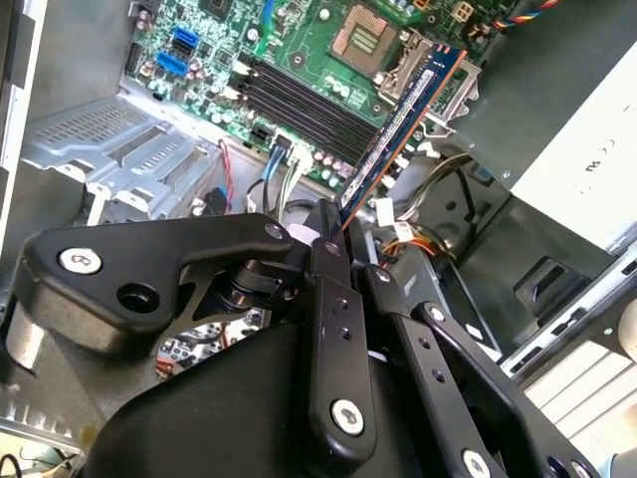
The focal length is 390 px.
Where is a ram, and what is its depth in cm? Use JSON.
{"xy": [403, 120], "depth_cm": 13.6}
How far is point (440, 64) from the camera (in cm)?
12.9
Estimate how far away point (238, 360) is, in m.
0.072
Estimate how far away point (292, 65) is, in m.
0.314
